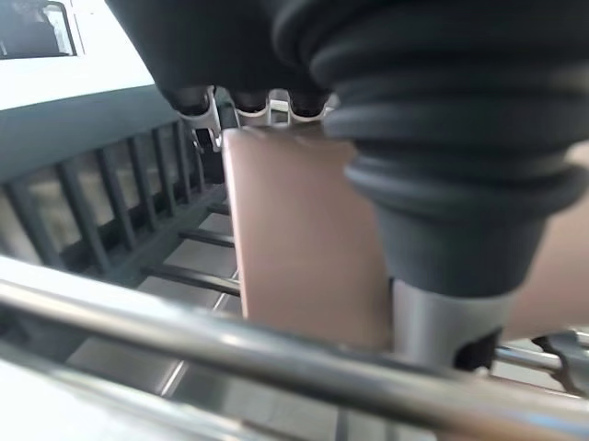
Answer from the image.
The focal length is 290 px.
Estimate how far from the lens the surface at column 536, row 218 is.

That's 57 millimeters.

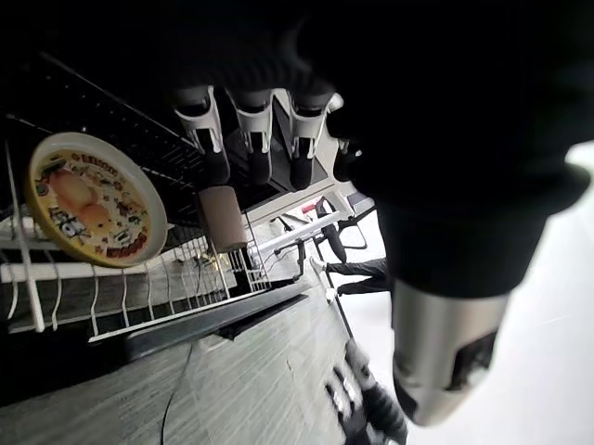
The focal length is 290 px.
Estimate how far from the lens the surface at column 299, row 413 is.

That's 1571 millimeters.

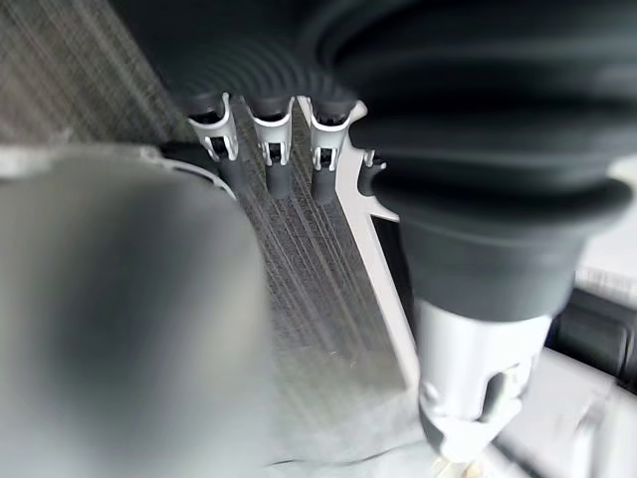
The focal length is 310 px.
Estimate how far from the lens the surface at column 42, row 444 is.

That's 115 millimeters.

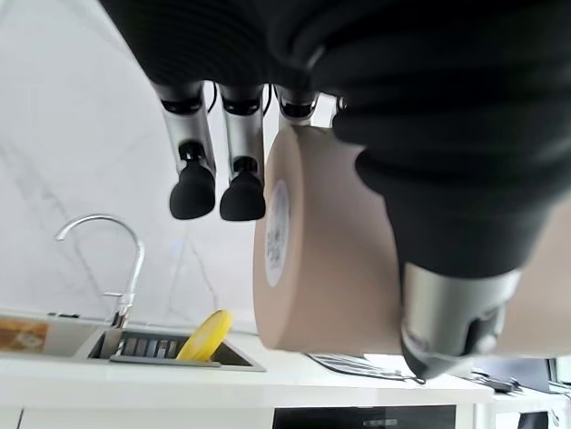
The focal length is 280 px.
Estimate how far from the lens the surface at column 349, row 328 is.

That's 93 millimeters.

